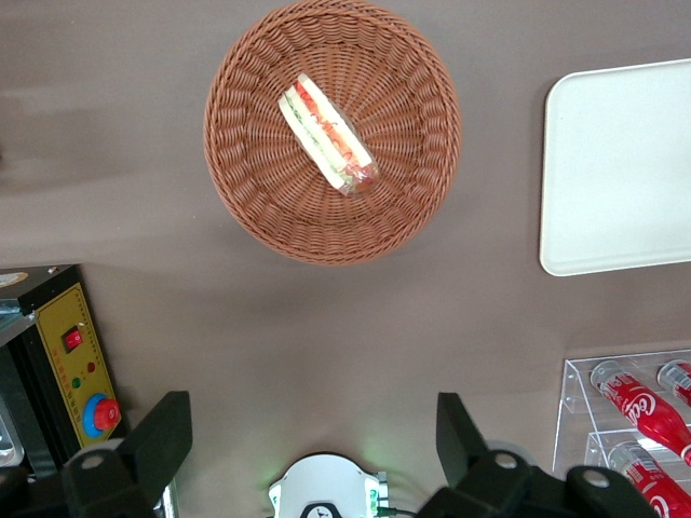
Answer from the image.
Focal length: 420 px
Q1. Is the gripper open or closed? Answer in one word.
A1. Open

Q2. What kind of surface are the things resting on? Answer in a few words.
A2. A plain greyish-brown flat surface

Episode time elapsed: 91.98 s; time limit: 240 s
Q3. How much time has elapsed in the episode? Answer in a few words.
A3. 91.98 s

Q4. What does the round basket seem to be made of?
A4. Woven brown wicker

Q5. the sandwich at <326, 134>, width
[mm] Tell me briefly.
A5. Just about 51 millimetres.

